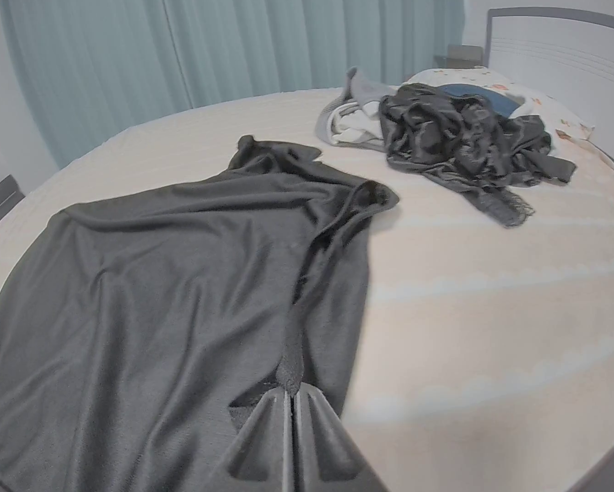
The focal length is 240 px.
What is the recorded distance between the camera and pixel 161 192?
30.5cm

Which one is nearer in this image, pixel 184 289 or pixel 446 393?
pixel 446 393

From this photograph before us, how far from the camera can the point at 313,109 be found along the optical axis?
0.63 meters

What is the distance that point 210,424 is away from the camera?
9.8 cm

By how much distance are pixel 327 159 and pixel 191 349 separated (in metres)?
0.30

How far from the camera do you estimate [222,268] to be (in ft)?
0.60

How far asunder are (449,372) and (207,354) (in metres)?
0.15

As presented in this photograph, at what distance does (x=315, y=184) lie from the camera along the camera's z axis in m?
0.24

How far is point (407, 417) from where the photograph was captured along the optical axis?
0.334ft

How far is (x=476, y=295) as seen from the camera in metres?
0.15

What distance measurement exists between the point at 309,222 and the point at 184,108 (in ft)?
5.52

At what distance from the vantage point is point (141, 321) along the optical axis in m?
0.14

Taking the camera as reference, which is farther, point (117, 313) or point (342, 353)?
point (117, 313)

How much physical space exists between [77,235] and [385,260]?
1.312 ft

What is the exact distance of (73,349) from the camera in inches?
4.93

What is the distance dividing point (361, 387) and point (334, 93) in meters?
1.00

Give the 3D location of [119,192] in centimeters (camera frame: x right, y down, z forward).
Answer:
(-34.0, -10.5, 35.4)

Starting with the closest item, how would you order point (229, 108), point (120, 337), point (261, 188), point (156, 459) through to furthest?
point (156, 459)
point (120, 337)
point (261, 188)
point (229, 108)

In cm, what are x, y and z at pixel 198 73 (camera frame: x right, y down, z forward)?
(-65.1, -109.7, 122.2)

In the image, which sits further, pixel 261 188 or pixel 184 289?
pixel 261 188

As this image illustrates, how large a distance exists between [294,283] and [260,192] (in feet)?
0.44

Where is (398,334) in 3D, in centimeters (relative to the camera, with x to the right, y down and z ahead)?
(5.9, 5.4, 13.9)

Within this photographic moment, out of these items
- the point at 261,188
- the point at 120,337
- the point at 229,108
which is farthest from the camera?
the point at 229,108
